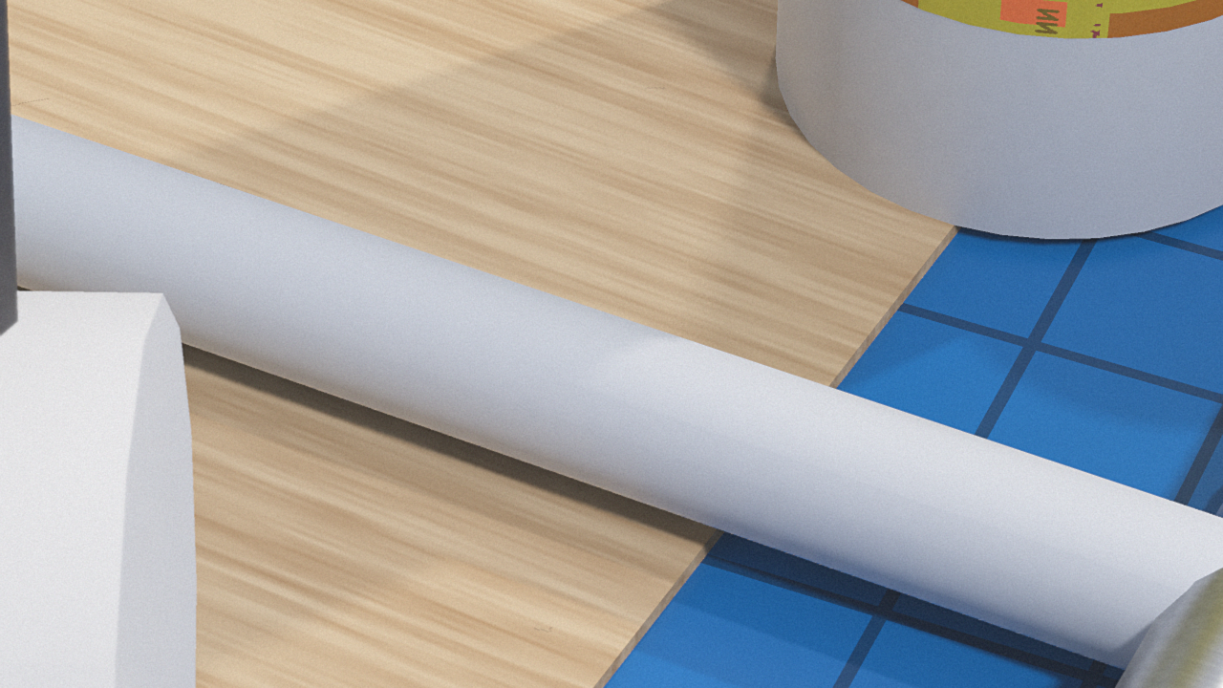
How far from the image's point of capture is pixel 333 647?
67.3cm

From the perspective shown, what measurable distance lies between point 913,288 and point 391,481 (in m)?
0.093

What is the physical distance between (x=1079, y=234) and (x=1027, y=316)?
0.019 m

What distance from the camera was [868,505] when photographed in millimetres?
667

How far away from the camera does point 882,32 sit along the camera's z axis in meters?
0.730

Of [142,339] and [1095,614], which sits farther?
[1095,614]

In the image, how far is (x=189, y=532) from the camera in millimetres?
452

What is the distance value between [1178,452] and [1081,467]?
0.015m

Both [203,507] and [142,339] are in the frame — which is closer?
[142,339]

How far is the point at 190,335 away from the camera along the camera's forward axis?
0.709m

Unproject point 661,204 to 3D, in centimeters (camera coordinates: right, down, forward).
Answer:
(0.8, -2.2, 74.8)

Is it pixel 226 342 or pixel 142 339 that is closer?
pixel 142 339

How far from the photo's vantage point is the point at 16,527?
1.285ft

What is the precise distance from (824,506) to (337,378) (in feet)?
0.259

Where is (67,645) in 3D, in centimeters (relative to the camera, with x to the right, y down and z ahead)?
(-4.5, 2.5, 38.8)

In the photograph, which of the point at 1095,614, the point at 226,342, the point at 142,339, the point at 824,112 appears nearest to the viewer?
the point at 142,339

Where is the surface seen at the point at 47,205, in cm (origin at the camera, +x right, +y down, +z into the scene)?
(-8.5, -2.1, 71.1)

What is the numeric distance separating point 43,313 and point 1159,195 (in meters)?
0.354

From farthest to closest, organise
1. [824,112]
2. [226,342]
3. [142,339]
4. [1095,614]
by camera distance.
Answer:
[824,112] → [226,342] → [1095,614] → [142,339]

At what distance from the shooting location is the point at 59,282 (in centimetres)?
71.5

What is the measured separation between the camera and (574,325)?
2.256ft

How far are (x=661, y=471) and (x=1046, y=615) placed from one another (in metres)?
0.060

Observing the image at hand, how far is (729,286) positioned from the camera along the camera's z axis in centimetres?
73.4
